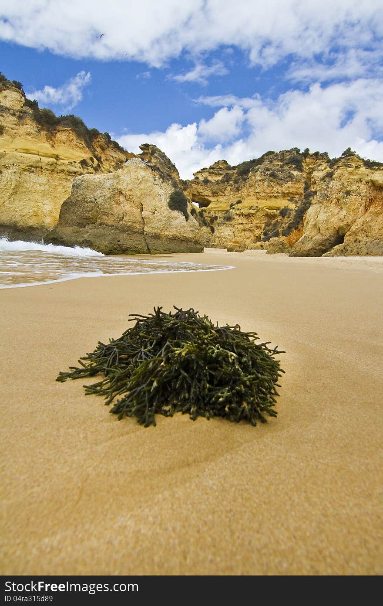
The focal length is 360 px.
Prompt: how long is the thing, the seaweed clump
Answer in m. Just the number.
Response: 0.320

